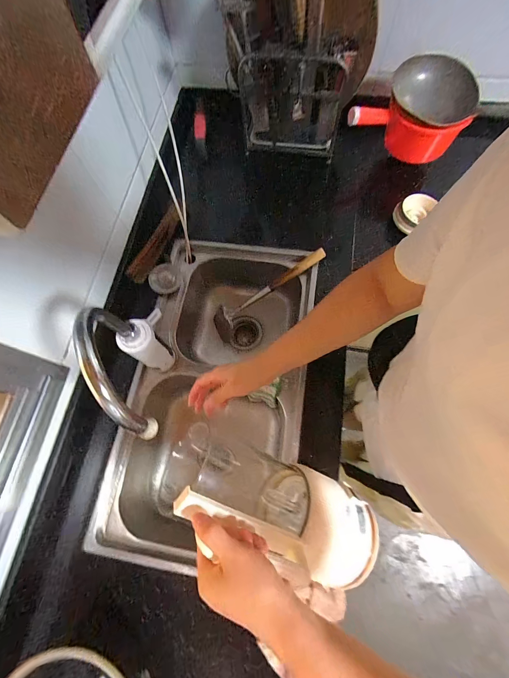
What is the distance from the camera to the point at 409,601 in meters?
1.139

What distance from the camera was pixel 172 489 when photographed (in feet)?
2.589

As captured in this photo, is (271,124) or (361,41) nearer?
(361,41)

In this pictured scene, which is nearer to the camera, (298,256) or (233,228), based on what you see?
(298,256)

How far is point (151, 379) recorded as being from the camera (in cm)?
68.9

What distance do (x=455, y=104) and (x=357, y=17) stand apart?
1.071 feet

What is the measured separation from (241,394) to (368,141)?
725 millimetres

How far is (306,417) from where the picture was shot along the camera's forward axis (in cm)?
77.7

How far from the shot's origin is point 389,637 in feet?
3.663

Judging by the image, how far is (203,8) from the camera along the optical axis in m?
0.658

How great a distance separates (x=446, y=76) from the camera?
697 mm

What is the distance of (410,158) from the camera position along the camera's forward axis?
767 millimetres

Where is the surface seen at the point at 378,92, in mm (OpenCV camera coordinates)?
(367, -731, 853)

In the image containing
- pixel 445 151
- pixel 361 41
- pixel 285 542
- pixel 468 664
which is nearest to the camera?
pixel 285 542

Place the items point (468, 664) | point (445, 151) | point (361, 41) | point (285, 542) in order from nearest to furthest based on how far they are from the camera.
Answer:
point (285, 542) → point (361, 41) → point (445, 151) → point (468, 664)

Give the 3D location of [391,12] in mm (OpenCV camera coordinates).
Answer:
(322, -766, 677)

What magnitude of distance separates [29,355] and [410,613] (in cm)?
159.3

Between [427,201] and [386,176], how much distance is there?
137 millimetres

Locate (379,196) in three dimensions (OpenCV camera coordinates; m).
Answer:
(0.358, -0.409, 0.826)

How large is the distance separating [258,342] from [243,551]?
657mm

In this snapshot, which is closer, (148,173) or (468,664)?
(148,173)

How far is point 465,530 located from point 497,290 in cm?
23.2

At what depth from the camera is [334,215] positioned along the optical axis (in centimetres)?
86.7
